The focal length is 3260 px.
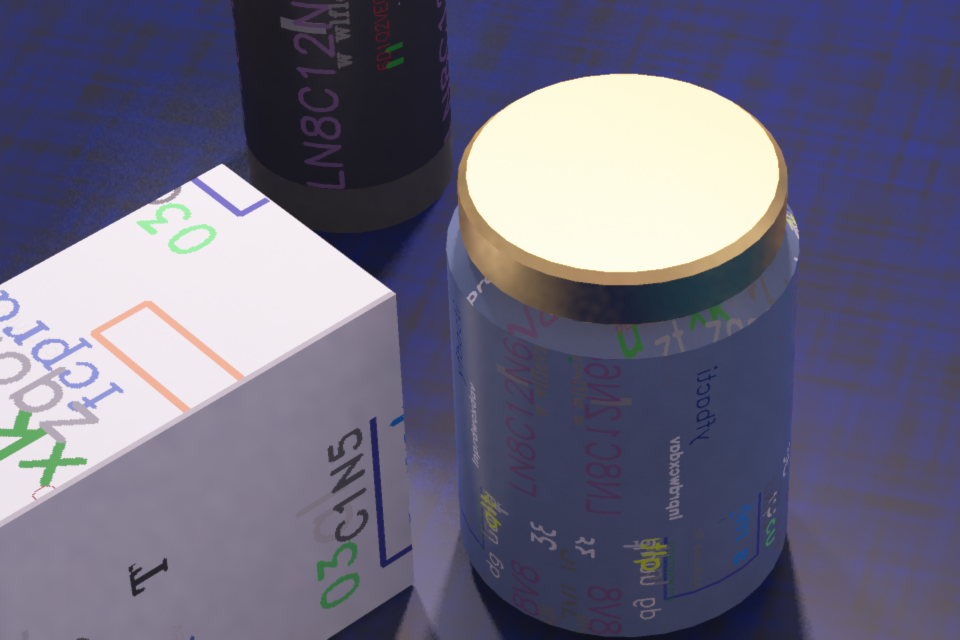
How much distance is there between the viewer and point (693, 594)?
29.06 inches

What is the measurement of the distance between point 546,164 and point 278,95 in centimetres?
15.1

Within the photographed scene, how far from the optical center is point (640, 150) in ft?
2.318

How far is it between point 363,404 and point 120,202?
180 millimetres

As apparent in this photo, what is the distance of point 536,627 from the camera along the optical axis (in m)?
0.755

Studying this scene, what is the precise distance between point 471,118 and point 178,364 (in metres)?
0.226

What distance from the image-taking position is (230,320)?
699 millimetres

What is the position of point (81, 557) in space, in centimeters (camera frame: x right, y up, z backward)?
(-8.3, -4.9, -67.8)

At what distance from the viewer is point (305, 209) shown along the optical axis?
33.86 inches

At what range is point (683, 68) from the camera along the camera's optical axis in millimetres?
911

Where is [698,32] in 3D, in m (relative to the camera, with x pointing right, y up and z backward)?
(0.062, 0.082, -0.924)

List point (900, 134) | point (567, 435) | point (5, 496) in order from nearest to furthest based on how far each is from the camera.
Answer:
1. point (5, 496)
2. point (567, 435)
3. point (900, 134)

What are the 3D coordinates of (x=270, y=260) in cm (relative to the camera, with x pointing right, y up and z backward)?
(-4.6, 1.3, -71.4)

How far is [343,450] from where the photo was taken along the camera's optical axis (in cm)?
72.1

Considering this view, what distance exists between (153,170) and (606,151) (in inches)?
8.38

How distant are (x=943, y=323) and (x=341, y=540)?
0.182 m

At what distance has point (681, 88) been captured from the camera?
2.370 ft

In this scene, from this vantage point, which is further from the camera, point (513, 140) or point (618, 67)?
point (618, 67)

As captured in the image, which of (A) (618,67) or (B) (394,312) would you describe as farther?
(A) (618,67)

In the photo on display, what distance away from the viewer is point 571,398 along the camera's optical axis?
69.6cm

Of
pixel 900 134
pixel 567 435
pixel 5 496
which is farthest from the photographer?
pixel 900 134

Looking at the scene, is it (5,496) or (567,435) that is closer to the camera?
(5,496)

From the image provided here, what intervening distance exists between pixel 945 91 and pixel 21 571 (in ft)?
1.121
